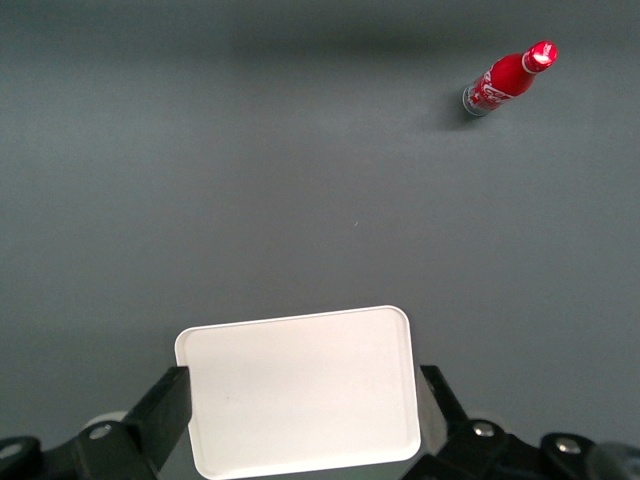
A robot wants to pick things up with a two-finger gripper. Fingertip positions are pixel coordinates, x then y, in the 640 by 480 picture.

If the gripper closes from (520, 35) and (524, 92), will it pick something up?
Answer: Yes

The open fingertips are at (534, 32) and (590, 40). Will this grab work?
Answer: No

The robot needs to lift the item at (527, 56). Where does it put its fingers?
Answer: [[500, 52], [562, 59]]

